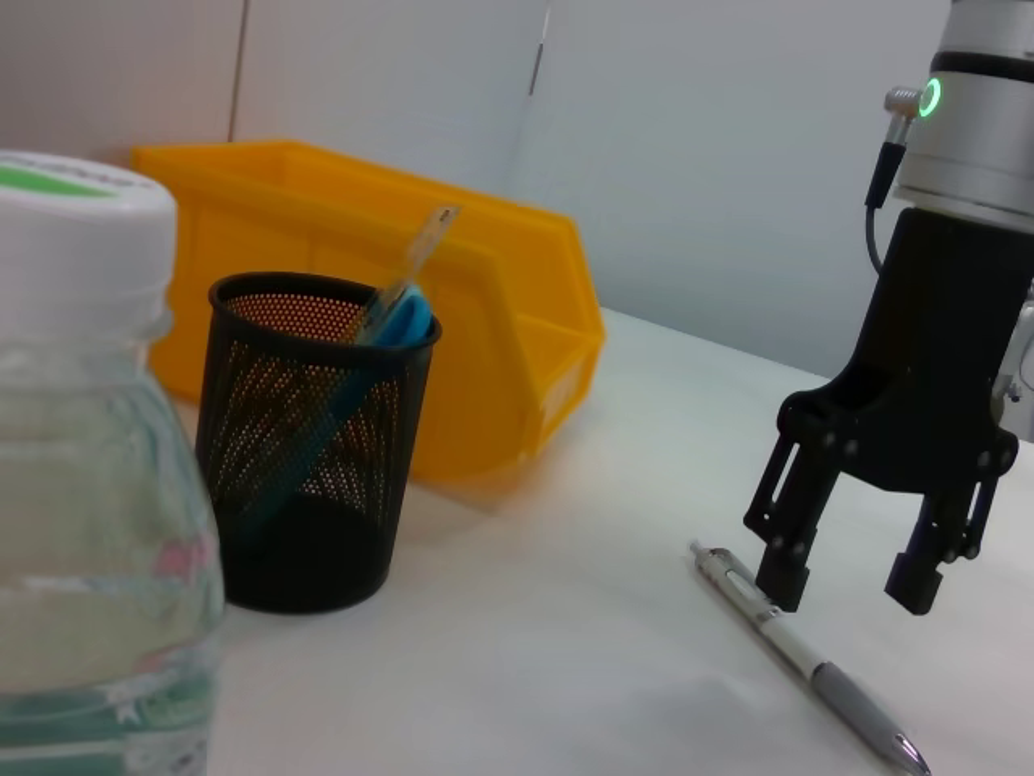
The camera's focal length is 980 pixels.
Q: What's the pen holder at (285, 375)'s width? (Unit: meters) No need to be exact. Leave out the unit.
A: 0.08
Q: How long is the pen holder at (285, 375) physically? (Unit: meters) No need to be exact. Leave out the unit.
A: 0.13
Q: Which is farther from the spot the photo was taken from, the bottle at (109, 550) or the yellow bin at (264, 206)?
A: yellow bin
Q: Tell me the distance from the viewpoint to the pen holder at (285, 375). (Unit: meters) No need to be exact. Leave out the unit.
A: 0.32
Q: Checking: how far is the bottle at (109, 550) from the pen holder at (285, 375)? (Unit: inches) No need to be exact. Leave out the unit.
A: 7
